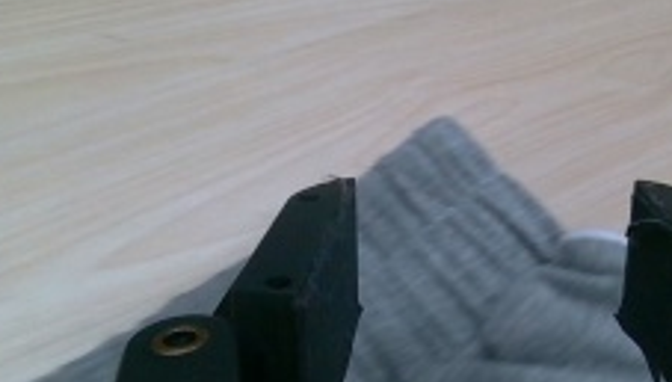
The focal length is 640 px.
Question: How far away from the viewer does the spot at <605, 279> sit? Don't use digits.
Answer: seventeen centimetres

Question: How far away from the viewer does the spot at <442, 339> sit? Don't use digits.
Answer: seventeen centimetres

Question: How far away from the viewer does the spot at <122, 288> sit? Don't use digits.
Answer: seventeen centimetres

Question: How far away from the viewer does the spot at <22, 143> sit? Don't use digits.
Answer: nineteen centimetres

